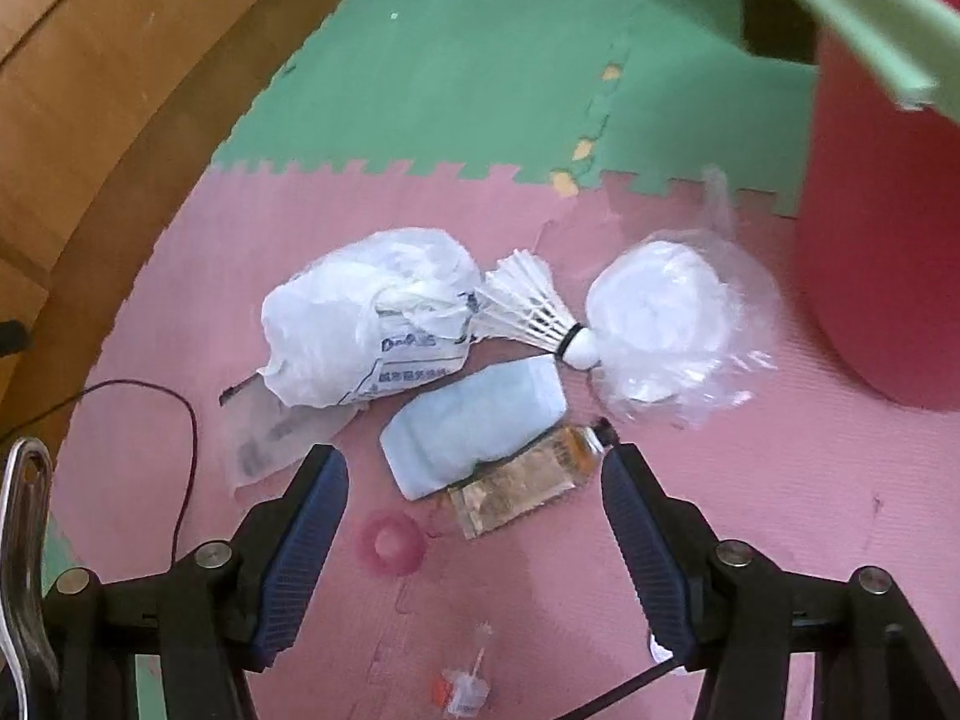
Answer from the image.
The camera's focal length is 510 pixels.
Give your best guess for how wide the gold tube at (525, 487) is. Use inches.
1.4
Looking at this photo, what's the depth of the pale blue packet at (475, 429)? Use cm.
32.1
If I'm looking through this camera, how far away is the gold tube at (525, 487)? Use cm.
30.8
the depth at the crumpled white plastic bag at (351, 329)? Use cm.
34.4
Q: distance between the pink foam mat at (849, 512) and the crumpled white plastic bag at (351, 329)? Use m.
0.347
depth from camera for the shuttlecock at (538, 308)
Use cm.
32.4
